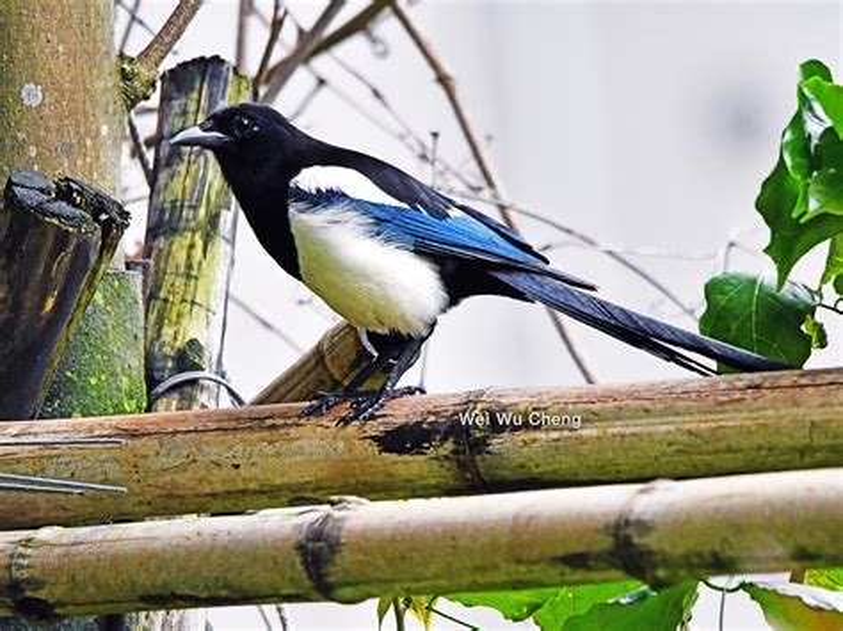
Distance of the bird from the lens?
1.59 m
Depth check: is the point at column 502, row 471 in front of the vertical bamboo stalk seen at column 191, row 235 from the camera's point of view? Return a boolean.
true
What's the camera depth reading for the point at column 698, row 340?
1.36 m
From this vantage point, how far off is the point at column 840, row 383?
1.19 m
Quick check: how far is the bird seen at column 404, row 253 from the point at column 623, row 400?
0.39 m
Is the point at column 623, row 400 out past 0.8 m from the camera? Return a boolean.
true
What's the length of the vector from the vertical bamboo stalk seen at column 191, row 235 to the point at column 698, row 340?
0.39 m
